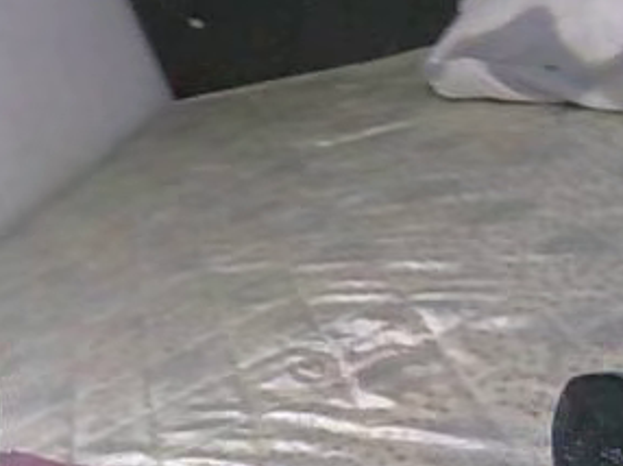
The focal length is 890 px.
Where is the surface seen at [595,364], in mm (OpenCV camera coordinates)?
(225, 106, 722)

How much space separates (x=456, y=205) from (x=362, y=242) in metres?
0.116

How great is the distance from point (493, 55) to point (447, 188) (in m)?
0.263

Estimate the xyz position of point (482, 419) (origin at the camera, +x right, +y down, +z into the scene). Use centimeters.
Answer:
(13.5, 14.9, 70.8)

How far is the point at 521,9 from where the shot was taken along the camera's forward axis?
125.0 cm

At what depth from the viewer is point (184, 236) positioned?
1280mm

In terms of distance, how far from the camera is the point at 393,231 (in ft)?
3.449

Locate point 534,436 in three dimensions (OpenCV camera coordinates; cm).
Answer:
(16.7, 15.4, 67.0)

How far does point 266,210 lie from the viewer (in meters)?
1.253

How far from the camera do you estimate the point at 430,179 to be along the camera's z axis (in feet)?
3.775

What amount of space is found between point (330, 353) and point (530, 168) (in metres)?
0.374

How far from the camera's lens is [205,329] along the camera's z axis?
0.994 meters

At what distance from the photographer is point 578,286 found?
0.829 meters

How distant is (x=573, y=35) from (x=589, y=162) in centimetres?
20.5

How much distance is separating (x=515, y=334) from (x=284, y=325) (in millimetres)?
256

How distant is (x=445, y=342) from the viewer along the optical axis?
817 millimetres

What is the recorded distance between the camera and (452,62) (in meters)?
1.321

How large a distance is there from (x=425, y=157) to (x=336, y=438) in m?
0.563
